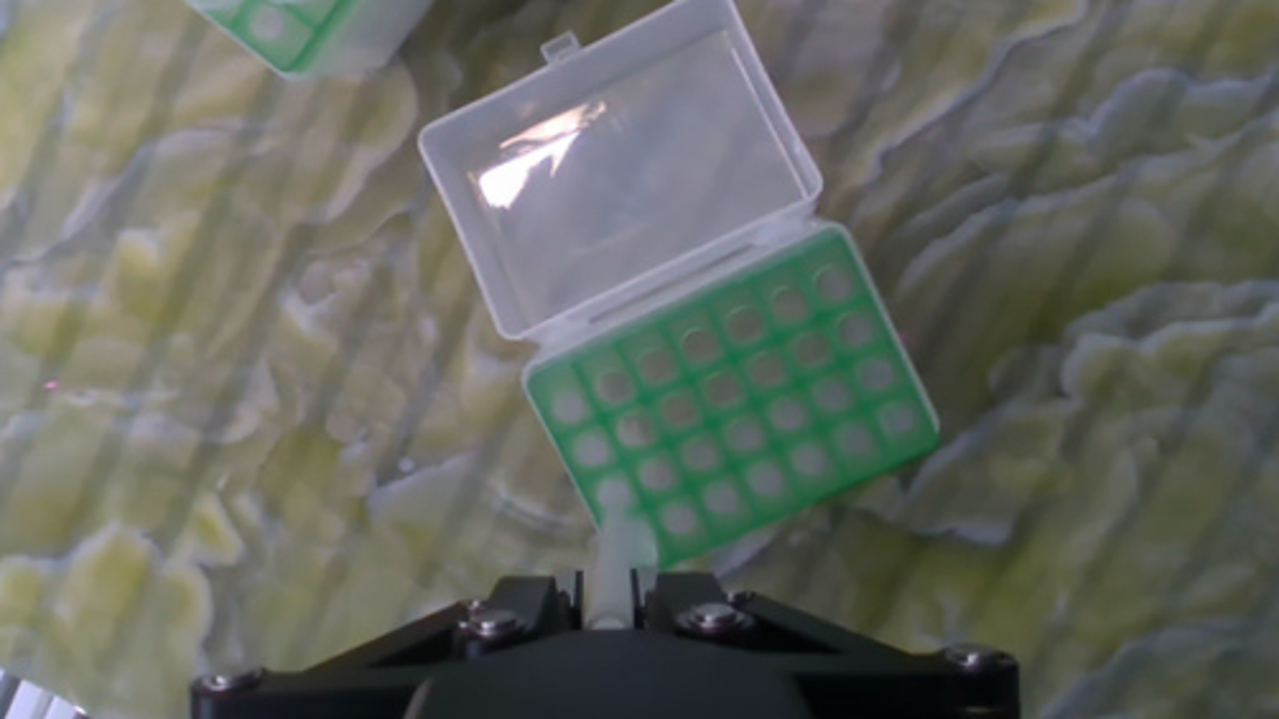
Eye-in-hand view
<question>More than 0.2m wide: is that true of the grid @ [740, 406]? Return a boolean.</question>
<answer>False</answer>
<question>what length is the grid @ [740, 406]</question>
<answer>About 0.121m.</answer>
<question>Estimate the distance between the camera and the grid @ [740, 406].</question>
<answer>Estimated at 0.397m.</answer>
